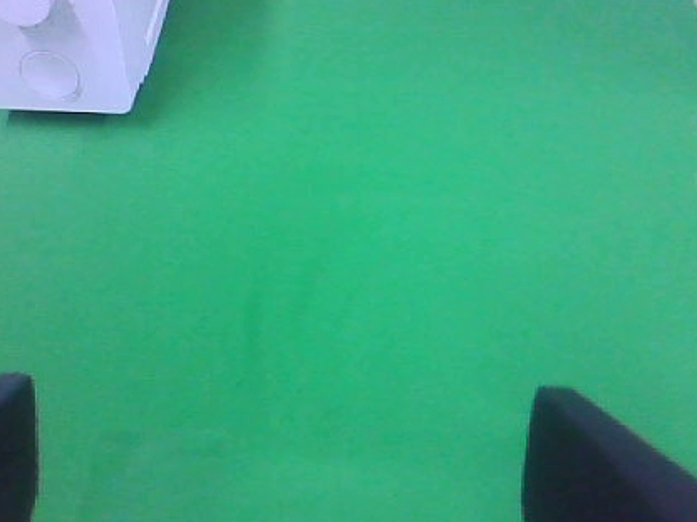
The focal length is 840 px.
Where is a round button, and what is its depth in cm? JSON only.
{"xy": [49, 74], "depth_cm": 49.8}
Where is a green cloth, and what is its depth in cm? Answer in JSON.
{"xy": [433, 171], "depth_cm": 51.0}
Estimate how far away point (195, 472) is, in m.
0.38
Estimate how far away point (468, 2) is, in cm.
63.5
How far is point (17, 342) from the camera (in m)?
0.43
